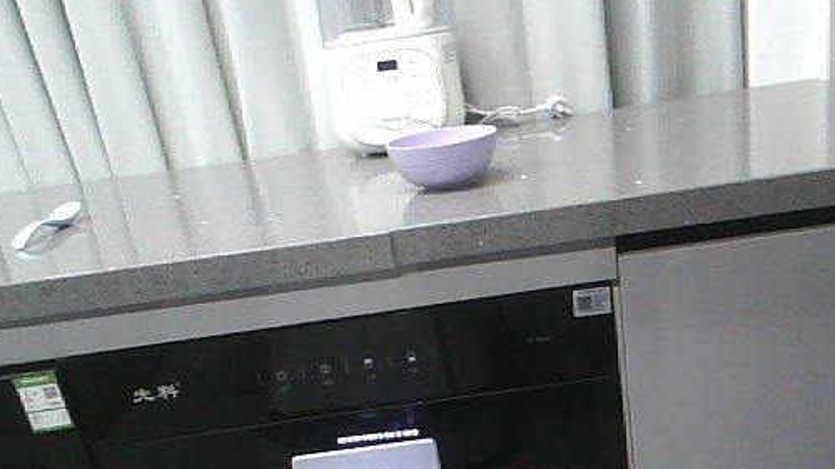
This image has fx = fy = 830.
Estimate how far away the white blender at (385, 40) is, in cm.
123.2
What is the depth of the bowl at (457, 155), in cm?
96.6
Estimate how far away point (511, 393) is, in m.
0.908
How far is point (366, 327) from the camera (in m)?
0.880
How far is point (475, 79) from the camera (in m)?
1.407
